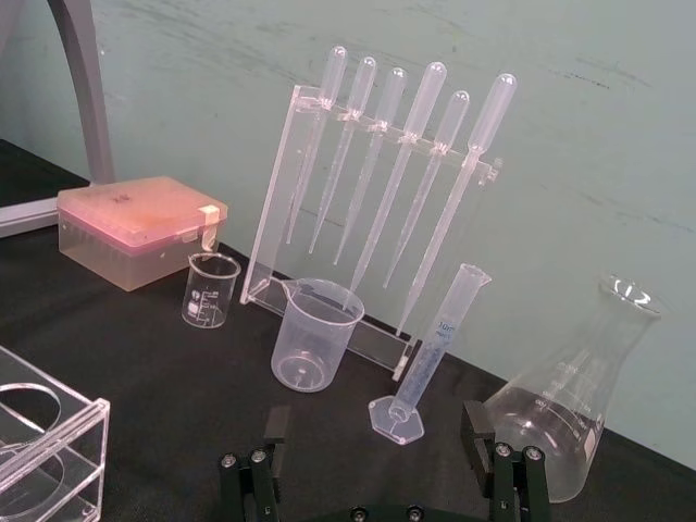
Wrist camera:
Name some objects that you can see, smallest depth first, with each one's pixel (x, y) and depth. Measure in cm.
- glass erlenmeyer flask: [557, 406], 25.9 cm
- plastic transfer pipette: [434, 76], 28.3 cm
- plastic transfer pipette: [457, 107], 28.9 cm
- plastic transfer pipette: [488, 122], 30.1 cm
- plastic transfer pipette: [393, 91], 30.3 cm
- plastic transfer pipette: [335, 66], 30.9 cm
- plastic transfer pipette: [397, 418], 31.0 cm
- plastic transfer pipette: [362, 85], 31.2 cm
- clear plastic beaker: [212, 276], 31.8 cm
- clear plastic beaker: [321, 317], 32.5 cm
- pink lidded plastic box: [133, 234], 32.6 cm
- clear acrylic rack: [306, 138], 33.8 cm
- clear acrylic holder: [261, 286], 40.0 cm

